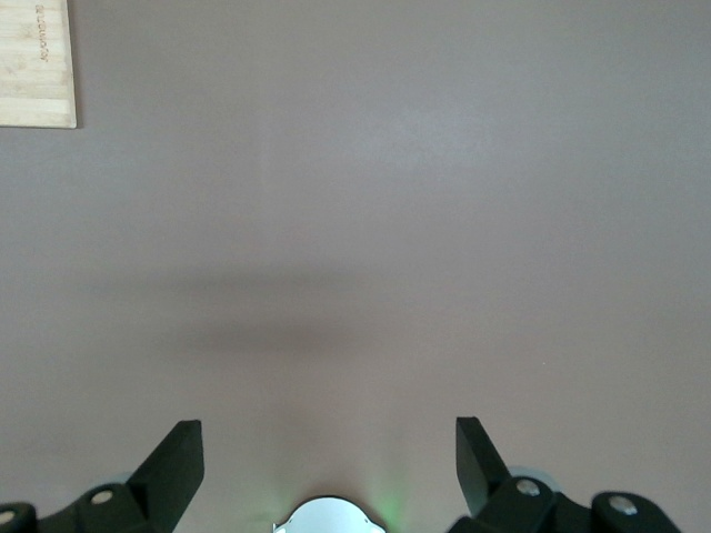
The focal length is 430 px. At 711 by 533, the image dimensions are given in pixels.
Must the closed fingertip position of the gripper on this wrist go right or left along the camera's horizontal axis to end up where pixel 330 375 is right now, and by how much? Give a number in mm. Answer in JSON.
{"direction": "left", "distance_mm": 33}

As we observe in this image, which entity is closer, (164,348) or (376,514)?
(164,348)

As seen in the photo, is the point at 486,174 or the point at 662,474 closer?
the point at 486,174

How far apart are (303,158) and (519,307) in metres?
0.388

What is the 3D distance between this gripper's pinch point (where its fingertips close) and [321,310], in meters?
0.490

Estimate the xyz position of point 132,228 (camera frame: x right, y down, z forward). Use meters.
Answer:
(-0.334, -0.059, 0.633)

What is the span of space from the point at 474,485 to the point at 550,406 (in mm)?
629

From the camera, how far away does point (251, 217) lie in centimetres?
62.8

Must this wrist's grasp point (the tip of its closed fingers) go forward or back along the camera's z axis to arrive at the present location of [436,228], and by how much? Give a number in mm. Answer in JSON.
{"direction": "forward", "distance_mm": 464}

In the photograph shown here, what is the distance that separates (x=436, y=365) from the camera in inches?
26.17

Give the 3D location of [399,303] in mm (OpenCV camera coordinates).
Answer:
(62, 53, 648)

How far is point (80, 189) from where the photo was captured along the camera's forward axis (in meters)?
0.624

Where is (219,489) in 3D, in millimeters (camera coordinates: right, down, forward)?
(-230, 366, 706)

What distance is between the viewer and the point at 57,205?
2.063ft

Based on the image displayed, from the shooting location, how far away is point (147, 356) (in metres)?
0.668

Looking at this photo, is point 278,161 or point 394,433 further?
point 394,433

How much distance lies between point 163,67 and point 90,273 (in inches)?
12.71

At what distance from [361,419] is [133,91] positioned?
0.590 metres

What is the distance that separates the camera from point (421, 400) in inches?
26.56

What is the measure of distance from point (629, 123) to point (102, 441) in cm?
93.9

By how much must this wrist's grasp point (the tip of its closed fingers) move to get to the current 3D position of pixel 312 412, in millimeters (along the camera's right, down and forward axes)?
(-62, 169, 517)

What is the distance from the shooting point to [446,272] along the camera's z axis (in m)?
0.639

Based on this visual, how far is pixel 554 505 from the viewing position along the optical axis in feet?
0.325

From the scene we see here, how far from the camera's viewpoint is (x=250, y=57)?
590 millimetres

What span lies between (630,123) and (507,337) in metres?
0.350
